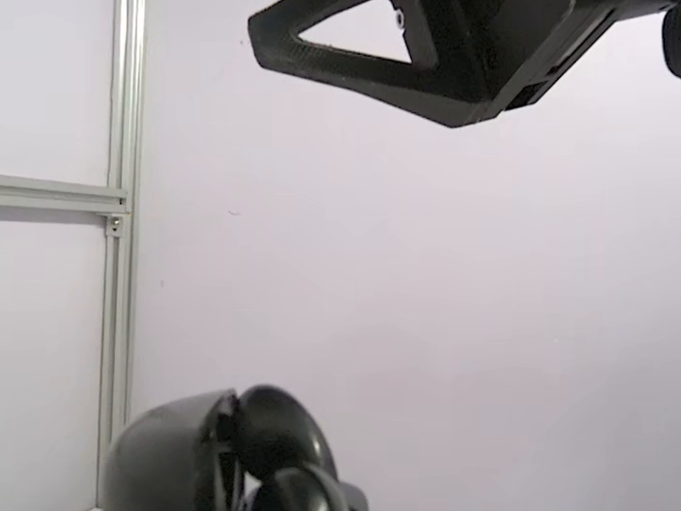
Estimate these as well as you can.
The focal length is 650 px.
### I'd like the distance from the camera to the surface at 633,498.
72.3 centimeters

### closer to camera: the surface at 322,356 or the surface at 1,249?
the surface at 1,249

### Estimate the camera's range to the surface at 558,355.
74.0 centimeters

